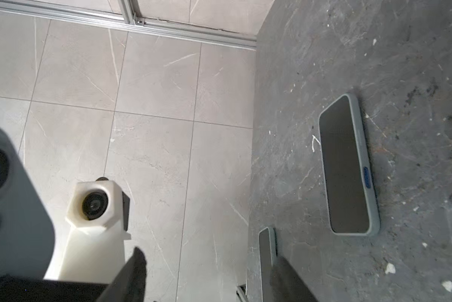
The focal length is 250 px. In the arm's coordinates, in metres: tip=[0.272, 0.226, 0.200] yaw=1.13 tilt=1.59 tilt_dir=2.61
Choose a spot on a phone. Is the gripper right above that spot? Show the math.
Phone: at (345, 158)
Spot straight below the gripper: (204, 267)
Error right in the picture ≈ -0.035 m (measured in the arm's xy plane; from this camera angle, the point appears right of the landing spot)
Error up in the picture ≈ 0.190 m
Picture right, in the arm's axes = (cos(yaw), sin(yaw)) = (cos(1.13), sin(1.13)) = (0.427, 0.904)
Picture up, in the arm's axes = (-sin(yaw), cos(yaw)) = (-0.904, 0.427)
Move = error right × picture right + error up × picture up = -0.035 × (0.427, 0.904) + 0.190 × (-0.904, 0.427) = (-0.187, 0.049) m
Target = tip + move = (0.272, 0.226) + (-0.187, 0.049) = (0.085, 0.275) m
Distance to move = √((-0.187)² + 0.049²) = 0.193 m
Lined up (within 0.02 m)? 0.193 ≥ 0.02, so no
